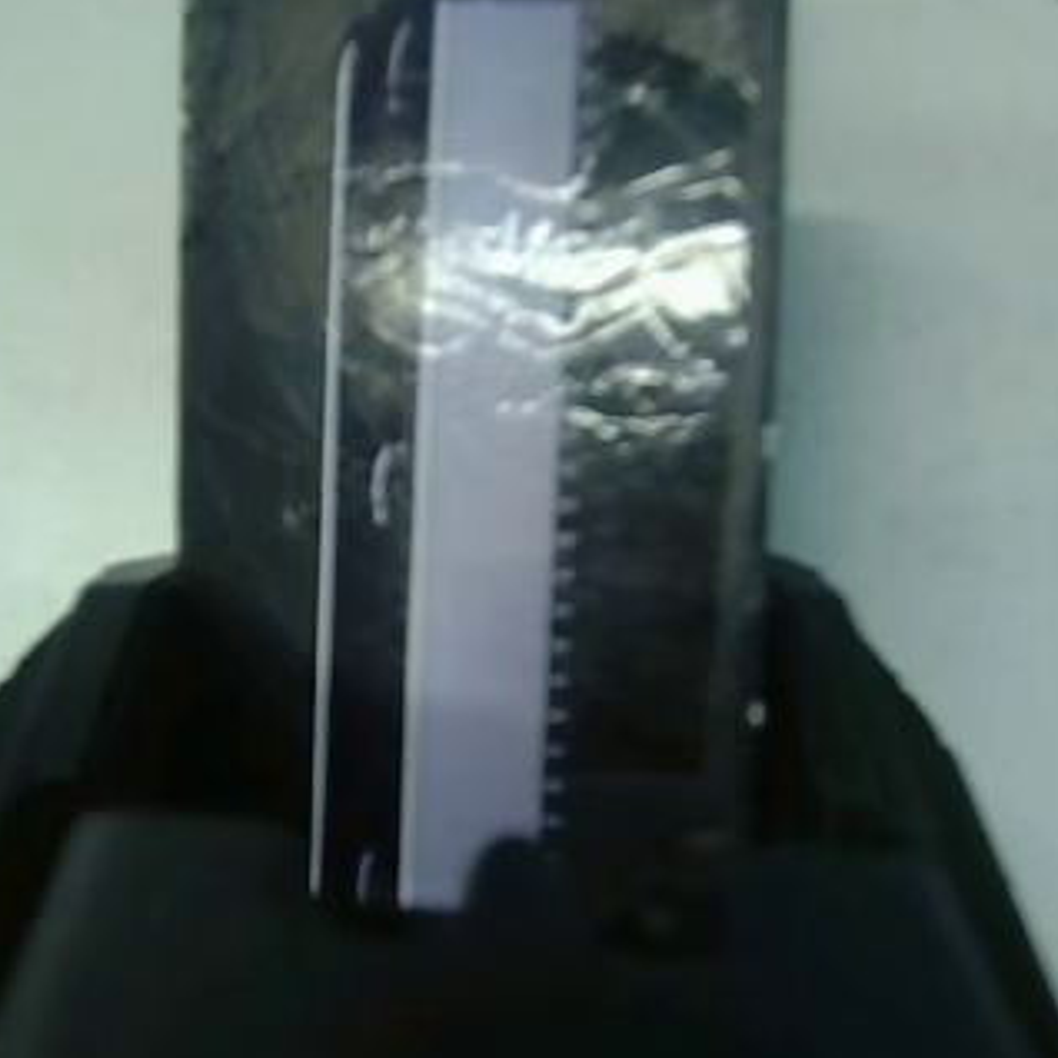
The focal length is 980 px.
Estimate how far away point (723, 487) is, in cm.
8.3
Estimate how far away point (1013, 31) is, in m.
0.166
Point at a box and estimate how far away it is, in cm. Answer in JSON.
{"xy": [484, 78], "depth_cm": 8.5}
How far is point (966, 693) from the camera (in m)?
0.162
